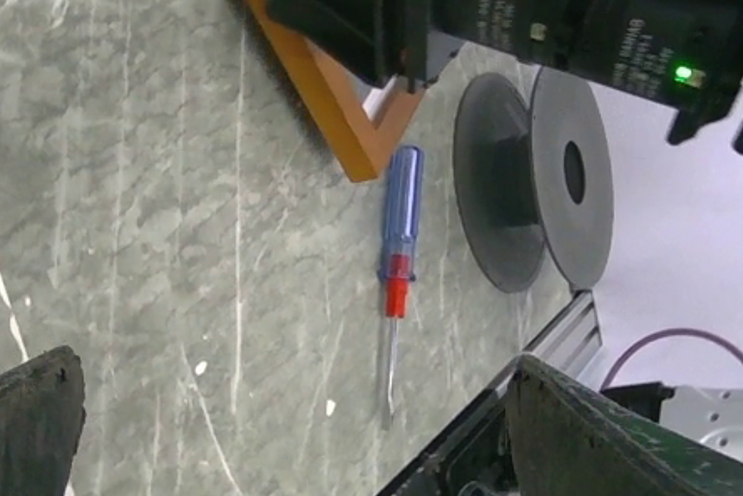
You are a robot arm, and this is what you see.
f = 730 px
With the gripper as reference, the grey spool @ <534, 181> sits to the right.
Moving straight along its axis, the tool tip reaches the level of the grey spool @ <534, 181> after 317mm.
